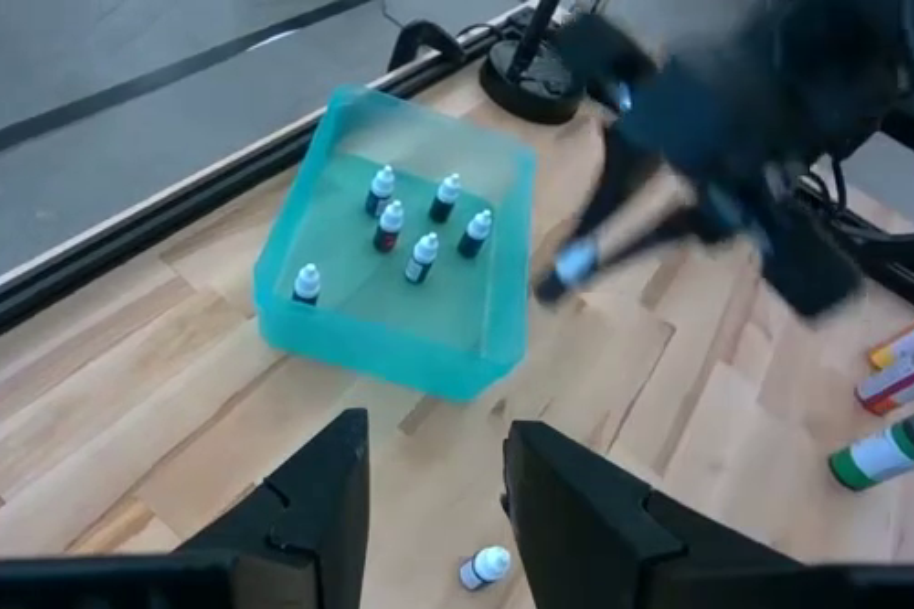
Weighing the white-capped bottle seen at <425, 255> against the teal tray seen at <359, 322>, the one closer to the hand is the teal tray.
Distance from the fingertips to the white bottle cap seen at <306, 286>: 0.304 m.
